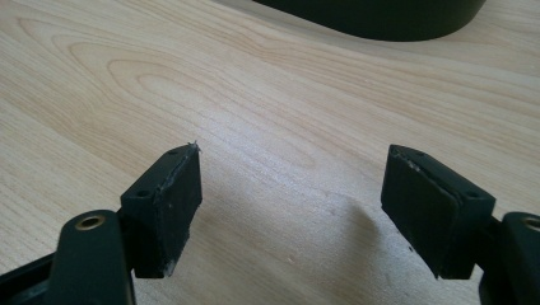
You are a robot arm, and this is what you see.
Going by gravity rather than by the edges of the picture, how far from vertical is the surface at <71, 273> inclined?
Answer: 53 deg.
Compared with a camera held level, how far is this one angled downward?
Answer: 59 deg.
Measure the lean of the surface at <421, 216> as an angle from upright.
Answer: 5 deg.
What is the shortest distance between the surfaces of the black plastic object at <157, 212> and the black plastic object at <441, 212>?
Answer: 2.8 inches.
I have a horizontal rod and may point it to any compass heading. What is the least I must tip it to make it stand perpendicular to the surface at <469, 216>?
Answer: 41 deg.
